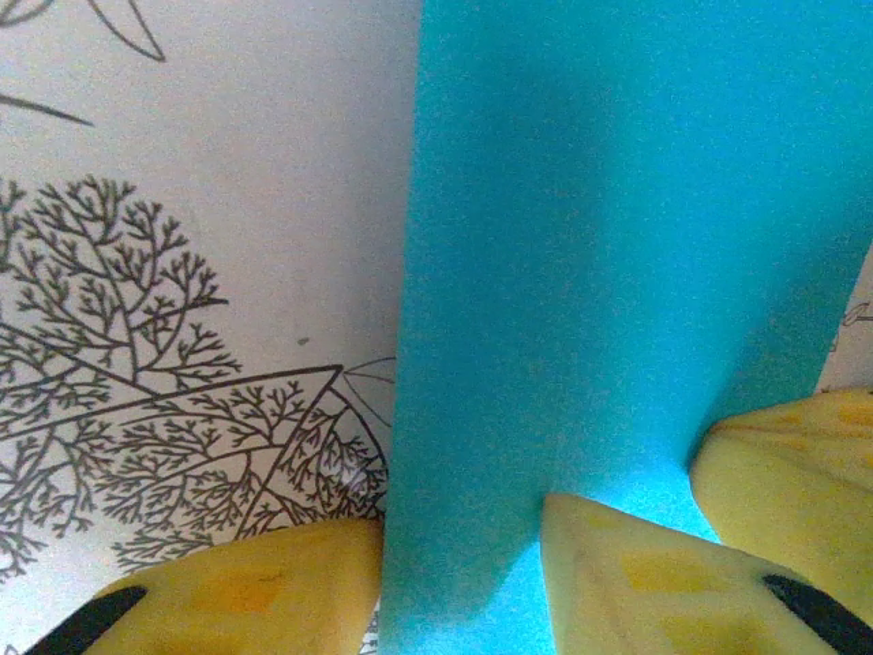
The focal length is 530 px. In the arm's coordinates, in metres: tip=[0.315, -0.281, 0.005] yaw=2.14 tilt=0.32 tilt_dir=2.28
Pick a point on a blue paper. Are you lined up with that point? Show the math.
Blue paper: at (641, 225)
Where the gripper would land: (451, 522)
Error right in the picture ~ 0.029 m
Error up in the picture ~ 0.051 m
Picture right, in the arm's axes = (cos(yaw), sin(yaw)) = (cos(2.14), sin(2.14)) = (-0.539, 0.842)
Picture up, in the arm's axes = (-sin(yaw), cos(yaw)) = (-0.842, -0.539)
Move = error right * picture right + error up * picture up = 0.029 * (-0.539, 0.842) + 0.051 * (-0.842, -0.539) = (-0.059, -0.003) m
New position = tip + move = (0.315, -0.281) + (-0.059, -0.003) = (0.256, -0.284) m
Length of the move = sqrt((-0.059)**2 + (-0.003)**2) = 0.059 m
Lined up (within 0.02 m)? 0.059 >= 0.02, so no
